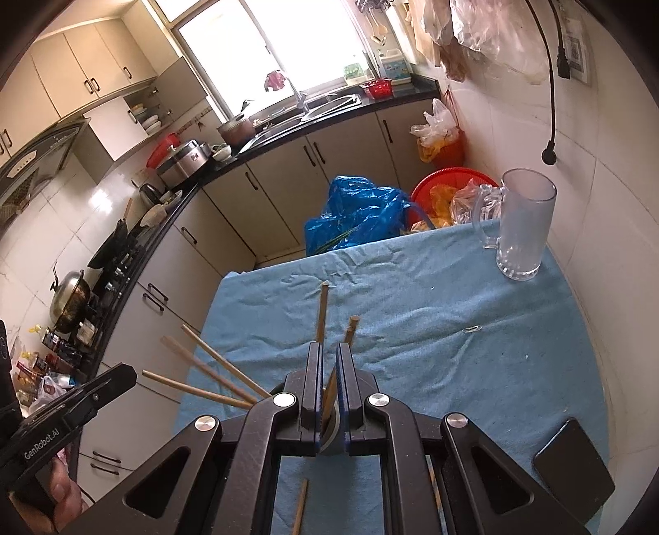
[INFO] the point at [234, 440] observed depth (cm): 6.5
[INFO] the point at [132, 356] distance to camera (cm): 78.8
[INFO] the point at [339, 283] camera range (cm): 44.9
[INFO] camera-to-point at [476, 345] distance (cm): 28.5
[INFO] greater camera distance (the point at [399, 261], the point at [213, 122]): point at [213, 122]
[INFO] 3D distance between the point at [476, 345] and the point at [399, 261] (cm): 19.8
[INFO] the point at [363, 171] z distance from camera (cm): 125.4
